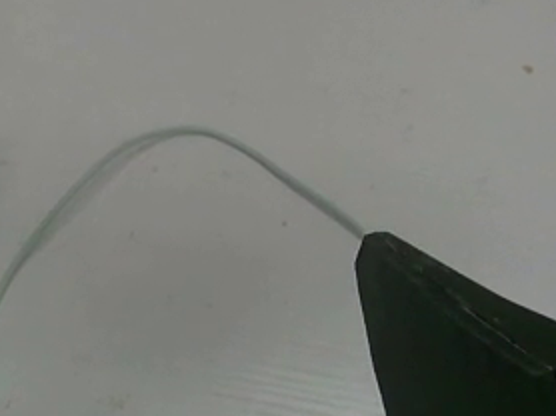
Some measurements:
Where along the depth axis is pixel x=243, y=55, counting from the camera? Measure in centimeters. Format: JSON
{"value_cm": 51}
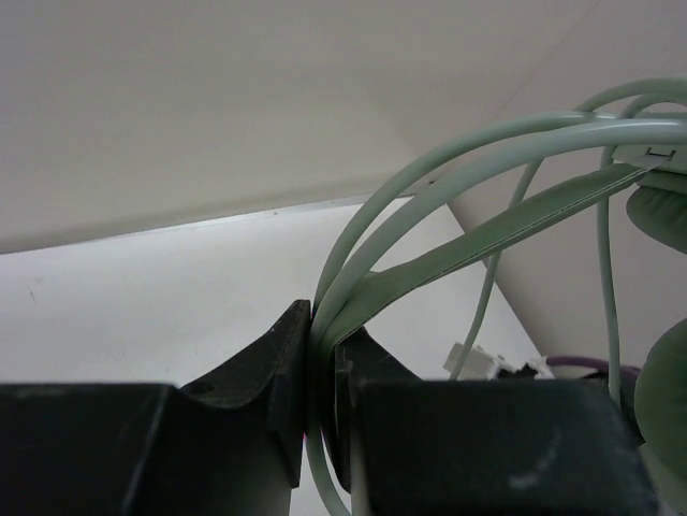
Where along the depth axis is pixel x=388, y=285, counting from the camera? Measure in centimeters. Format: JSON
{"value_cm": 11}
